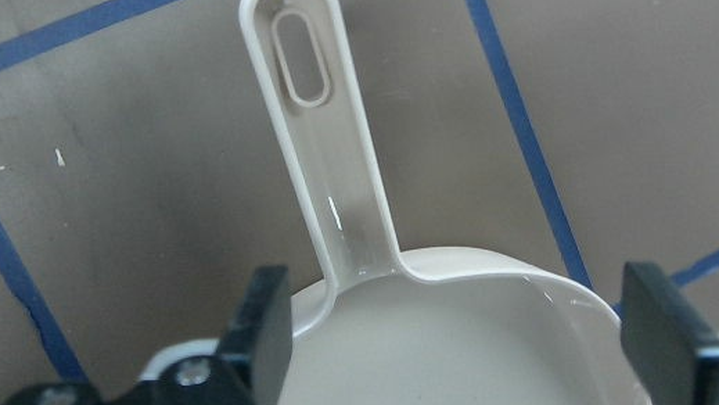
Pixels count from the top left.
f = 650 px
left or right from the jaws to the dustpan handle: Left.
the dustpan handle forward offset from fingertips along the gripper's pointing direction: 5.8 inches.
